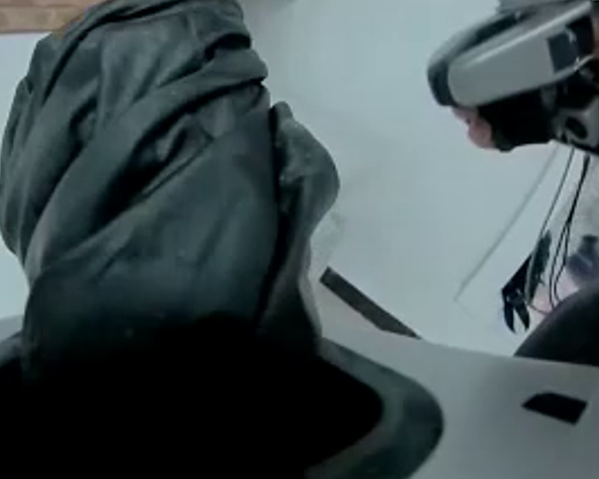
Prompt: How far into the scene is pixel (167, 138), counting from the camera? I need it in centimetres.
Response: 7.6

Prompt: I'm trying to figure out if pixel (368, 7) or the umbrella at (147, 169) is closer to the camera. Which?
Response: umbrella at (147, 169)

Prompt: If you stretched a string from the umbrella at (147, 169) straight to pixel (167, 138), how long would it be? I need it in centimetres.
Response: 0.9

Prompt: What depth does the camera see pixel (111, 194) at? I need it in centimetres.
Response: 7.2

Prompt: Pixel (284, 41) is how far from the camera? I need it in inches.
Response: 33.7

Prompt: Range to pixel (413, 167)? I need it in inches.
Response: 50.6

